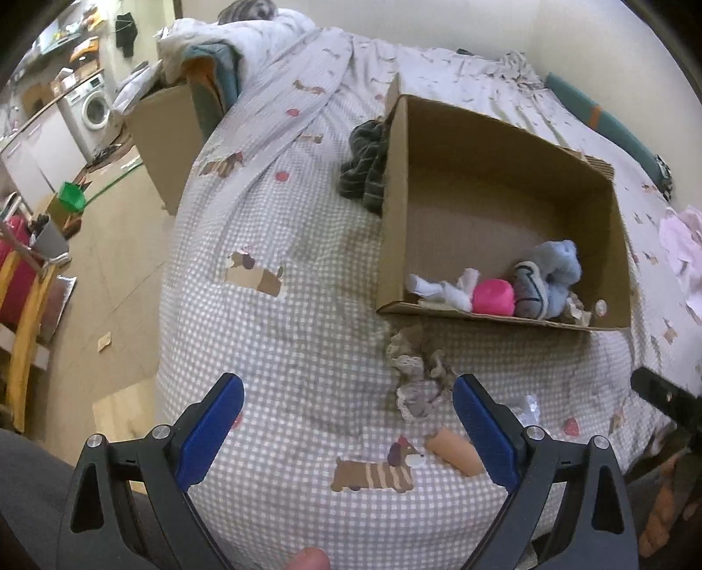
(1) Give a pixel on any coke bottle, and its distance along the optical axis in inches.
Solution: not in view
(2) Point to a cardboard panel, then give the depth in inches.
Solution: (x=169, y=136), 21.0 inches
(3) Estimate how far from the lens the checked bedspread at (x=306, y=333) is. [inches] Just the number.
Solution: 8.9
